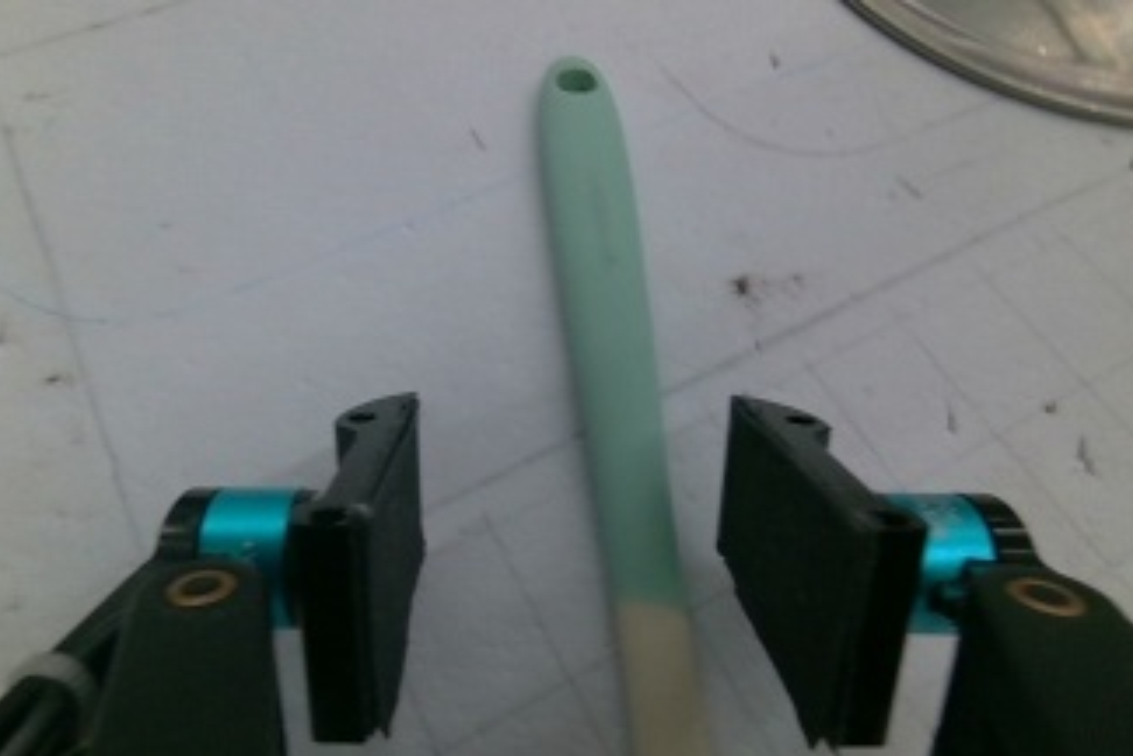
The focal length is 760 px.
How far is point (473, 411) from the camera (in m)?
0.121
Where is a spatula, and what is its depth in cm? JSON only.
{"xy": [617, 421], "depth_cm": 11.9}
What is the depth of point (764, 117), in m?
0.151
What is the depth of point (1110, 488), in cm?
11.7
